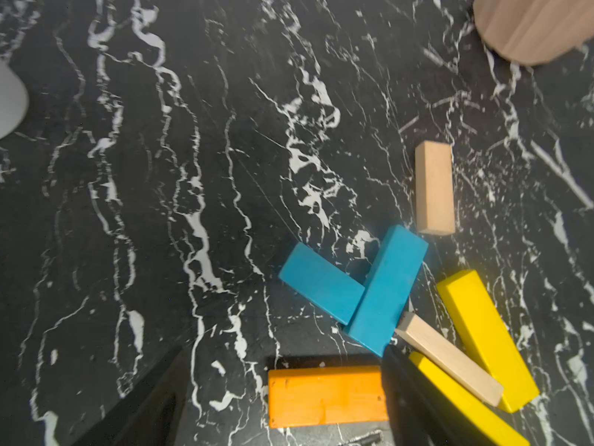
1. Estimate how much forward motion is left before the fingertips come level with the yellow plank at (490, 425).
The approach-axis offset between the TCP and the yellow plank at (490, 425) is 3.1 centimeters.
2. The yellow block at (490, 347) within 37 centimeters of the fingers' ends?
Yes.
3. What lateral correction lines the TCP up with the yellow plank at (490, 425)?
The sideways correction needed to align the end effector with the yellow plank at (490, 425) is 14.2 centimeters to the right.
4. In the wrist image, what vertical offset does the yellow plank at (490, 425) have from the end effector's pointing axis?
On the wrist cam picture, the yellow plank at (490, 425) is away from where the fingers aim, vertically, by 11.1 centimeters down.
